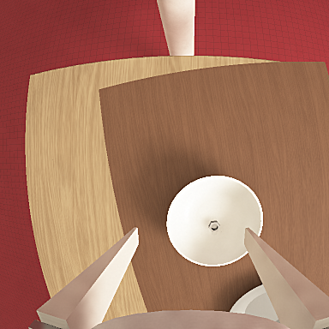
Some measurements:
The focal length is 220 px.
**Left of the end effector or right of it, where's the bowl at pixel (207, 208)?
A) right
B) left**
A)

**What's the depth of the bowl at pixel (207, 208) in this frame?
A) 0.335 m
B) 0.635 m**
A)

